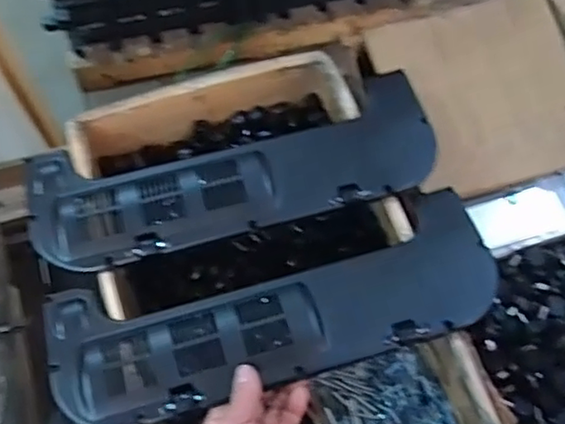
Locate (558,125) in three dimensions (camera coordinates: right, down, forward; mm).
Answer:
(362, -113, 832)

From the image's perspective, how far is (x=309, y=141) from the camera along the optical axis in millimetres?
765

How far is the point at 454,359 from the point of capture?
2.214 ft

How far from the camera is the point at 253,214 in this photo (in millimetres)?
709

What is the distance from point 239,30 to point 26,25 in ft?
2.54

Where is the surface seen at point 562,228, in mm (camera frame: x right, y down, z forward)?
(366, 21, 828)

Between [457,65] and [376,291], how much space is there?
0.37 meters

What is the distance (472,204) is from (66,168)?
0.53m

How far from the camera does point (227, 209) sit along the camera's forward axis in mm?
709

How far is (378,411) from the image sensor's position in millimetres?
762

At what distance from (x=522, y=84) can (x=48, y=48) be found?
1744 millimetres

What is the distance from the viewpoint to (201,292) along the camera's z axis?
844mm

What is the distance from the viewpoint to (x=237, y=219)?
27.79 inches

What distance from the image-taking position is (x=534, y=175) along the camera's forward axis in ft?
2.75

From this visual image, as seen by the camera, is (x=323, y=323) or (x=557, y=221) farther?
(x=557, y=221)

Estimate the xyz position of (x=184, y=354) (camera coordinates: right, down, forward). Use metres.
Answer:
(-0.100, 0.145, 0.639)

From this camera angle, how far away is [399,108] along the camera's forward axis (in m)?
0.81

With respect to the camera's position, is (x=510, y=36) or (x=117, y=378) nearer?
(x=117, y=378)

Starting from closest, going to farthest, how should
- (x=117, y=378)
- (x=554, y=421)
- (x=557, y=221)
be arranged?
(x=117, y=378)
(x=554, y=421)
(x=557, y=221)

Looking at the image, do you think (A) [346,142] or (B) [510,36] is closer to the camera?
(A) [346,142]

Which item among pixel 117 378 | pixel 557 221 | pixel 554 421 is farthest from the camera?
pixel 557 221

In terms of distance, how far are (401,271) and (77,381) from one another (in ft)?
1.17

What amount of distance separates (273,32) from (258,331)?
1.21m
